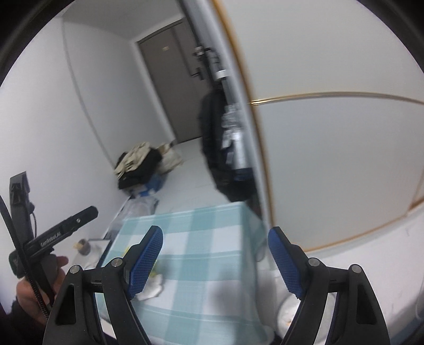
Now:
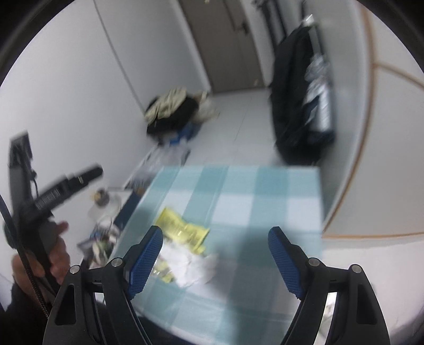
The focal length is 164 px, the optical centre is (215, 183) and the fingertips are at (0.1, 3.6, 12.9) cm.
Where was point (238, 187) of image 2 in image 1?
[179, 226]
